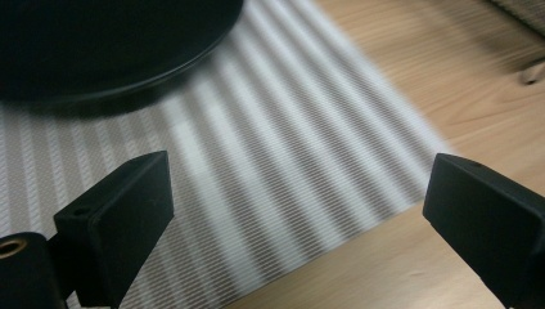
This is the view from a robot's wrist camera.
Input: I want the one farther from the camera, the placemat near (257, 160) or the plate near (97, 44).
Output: The plate
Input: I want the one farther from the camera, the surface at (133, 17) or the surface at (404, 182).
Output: The surface at (133, 17)
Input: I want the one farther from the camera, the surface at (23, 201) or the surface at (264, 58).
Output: The surface at (264, 58)
